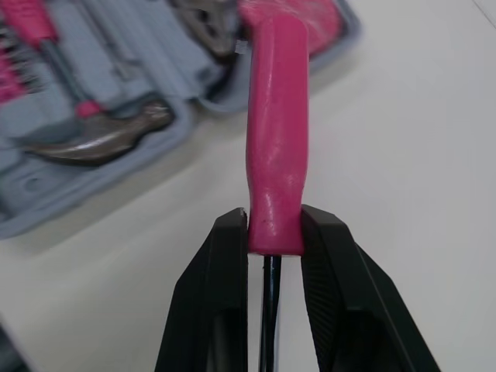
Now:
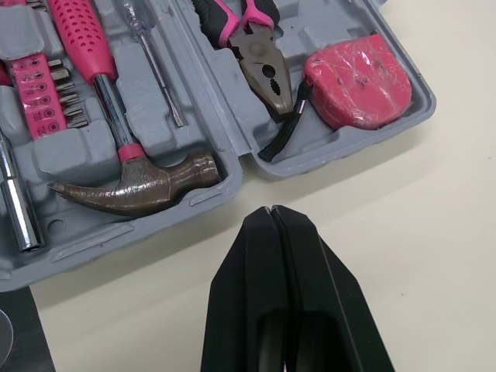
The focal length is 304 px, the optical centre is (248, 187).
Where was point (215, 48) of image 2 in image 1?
[149, 0]
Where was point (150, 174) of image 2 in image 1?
[108, 126]
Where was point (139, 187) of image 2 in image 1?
[101, 139]
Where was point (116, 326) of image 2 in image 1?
[105, 258]
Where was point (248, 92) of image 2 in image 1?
[186, 40]
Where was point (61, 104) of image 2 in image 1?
[11, 72]
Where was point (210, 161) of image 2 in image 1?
[161, 108]
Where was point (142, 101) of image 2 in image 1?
[89, 60]
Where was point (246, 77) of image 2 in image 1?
[182, 25]
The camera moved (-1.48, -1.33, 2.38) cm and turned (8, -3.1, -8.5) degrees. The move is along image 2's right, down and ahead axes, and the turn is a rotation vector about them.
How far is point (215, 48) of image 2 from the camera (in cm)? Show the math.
Match in image 1: (149, 0)
Lens distortion: small
Corrected for the turn = (149, 0) rotated by (-8, 3.1, 8.5) degrees = (196, 46)
Shift in x = 196 - 215 = -19 px
Pixels from centre = 196 - 248 = -52 px
Depth = (focal length × move right - pixels from centre × move ahead) / shift = (304 × (-1.48) - (-52) × 2.38) / (-19) = (-449.92 - (-123.76)) / (-19) = -326.16 / (-19) = 17.2 cm
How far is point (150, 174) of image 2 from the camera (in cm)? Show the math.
Match in image 1: (108, 126)
Lens distortion: small
Corrected for the turn = (108, 126) rotated by (-8, 3.1, 8.5) degrees = (137, 152)
Shift in y = 152 - 174 = -22 px
Pixels from centre = 152 - 187 = -35 px
Depth = (focal length × move down - pixels from centre × move ahead) / shift = (304 × (-1.33) - (-35) × 2.38) / (-22) = (-404.32 - (-83.3)) / (-22) = -321.02 / (-22) = 14.6 cm
